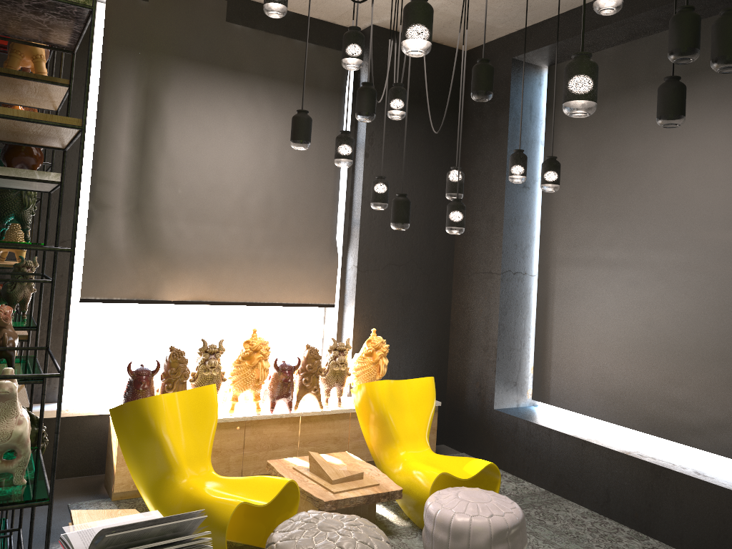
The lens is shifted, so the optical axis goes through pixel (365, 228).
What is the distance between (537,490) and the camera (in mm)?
5061

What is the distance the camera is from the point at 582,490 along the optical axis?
477cm

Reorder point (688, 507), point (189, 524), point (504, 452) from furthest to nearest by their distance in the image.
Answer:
point (504, 452), point (688, 507), point (189, 524)

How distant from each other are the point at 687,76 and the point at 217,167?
3.77 metres

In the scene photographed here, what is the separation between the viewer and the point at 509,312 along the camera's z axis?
18.9ft

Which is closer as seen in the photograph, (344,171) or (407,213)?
(407,213)

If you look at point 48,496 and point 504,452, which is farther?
point 504,452

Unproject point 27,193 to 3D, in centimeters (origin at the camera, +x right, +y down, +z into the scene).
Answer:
(-141, -15, 264)

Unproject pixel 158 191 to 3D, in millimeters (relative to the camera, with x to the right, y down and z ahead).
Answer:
(-1654, -293, 5036)

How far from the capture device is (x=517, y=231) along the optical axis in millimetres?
5830

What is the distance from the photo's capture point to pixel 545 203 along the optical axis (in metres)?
5.90

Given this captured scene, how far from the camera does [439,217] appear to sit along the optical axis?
6.23m

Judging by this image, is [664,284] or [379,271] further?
[379,271]

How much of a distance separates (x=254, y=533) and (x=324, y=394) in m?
1.49

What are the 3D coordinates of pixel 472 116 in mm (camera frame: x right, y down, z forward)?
(1054, -1110, 6237)

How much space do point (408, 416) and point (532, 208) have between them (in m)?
2.37

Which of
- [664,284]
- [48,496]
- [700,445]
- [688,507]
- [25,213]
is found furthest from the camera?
[664,284]

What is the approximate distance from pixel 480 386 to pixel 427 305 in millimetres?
896

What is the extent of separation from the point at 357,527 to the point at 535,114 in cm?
411

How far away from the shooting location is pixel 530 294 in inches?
232

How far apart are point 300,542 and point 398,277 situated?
3.12 meters

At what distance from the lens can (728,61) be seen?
59.4ft

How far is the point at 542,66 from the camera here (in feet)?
19.7
